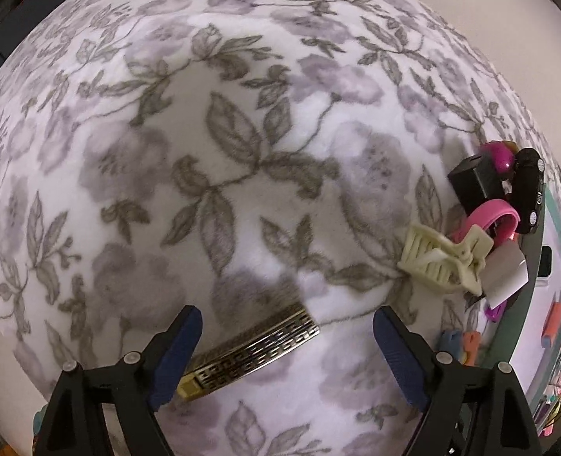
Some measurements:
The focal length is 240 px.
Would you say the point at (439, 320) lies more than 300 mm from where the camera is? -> No
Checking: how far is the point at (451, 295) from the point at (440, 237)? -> 61 mm
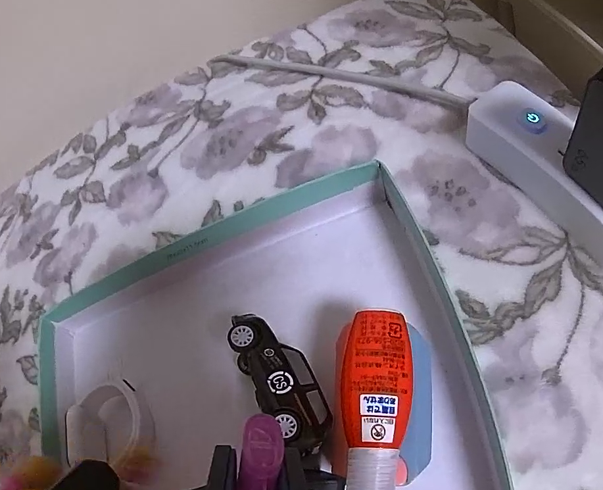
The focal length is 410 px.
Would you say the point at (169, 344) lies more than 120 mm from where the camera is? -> Yes
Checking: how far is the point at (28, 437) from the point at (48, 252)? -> 157 mm
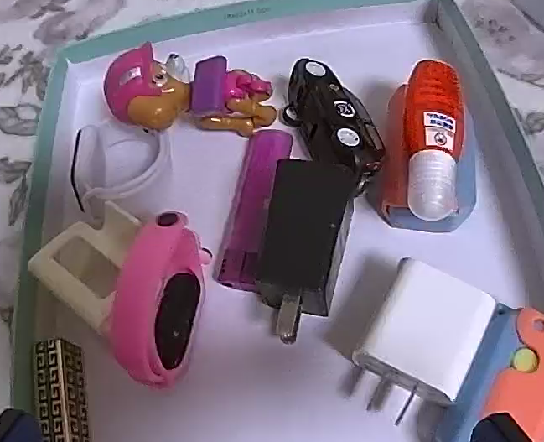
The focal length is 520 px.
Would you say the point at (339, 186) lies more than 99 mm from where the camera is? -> Yes
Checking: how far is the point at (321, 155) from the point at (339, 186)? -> 37 mm
